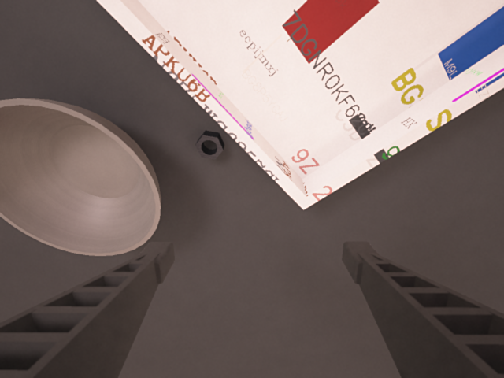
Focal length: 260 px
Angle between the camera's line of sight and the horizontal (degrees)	55 deg
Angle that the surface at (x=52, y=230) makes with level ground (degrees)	69 deg
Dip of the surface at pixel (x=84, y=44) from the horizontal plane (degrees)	0 deg
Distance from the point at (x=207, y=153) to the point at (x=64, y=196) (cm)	12 cm
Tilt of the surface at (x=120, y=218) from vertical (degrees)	40 deg
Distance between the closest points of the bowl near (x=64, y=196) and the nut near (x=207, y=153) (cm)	3 cm
